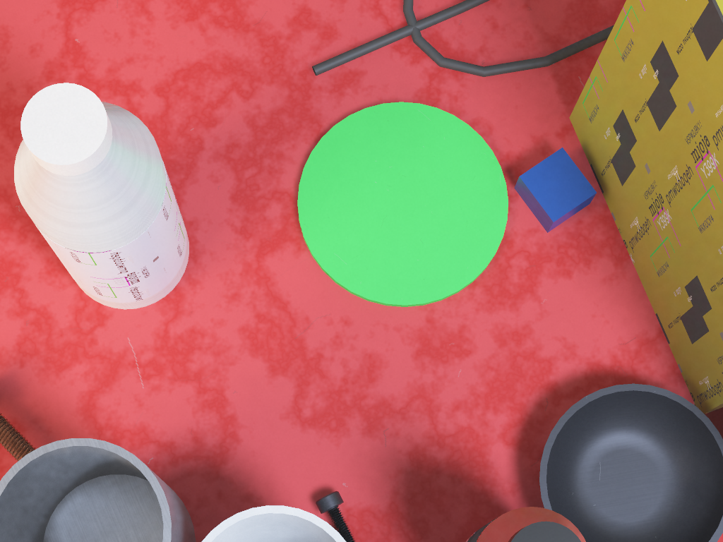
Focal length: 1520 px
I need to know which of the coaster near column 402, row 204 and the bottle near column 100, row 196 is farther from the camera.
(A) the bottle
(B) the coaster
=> (B)
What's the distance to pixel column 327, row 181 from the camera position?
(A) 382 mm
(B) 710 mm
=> (B)
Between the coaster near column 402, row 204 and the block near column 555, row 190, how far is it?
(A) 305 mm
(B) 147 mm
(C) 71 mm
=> (C)
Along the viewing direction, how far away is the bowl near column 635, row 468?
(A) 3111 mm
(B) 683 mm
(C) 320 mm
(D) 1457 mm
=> (B)
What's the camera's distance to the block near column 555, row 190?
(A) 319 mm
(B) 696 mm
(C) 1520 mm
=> (B)
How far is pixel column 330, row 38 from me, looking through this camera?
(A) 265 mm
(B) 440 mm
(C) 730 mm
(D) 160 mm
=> (C)
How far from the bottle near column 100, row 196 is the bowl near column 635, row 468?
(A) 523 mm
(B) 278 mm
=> (B)
